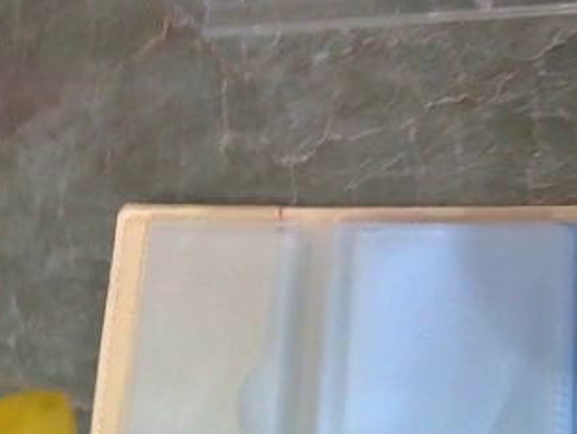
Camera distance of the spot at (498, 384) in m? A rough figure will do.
0.16 m
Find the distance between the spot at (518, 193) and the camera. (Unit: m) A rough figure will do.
0.17 m
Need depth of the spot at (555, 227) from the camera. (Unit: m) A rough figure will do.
0.16 m
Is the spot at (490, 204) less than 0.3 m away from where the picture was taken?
yep
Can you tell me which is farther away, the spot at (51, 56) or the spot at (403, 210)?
the spot at (51, 56)
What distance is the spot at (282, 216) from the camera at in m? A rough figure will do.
0.21 m
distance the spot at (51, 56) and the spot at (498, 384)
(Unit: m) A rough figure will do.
0.21 m
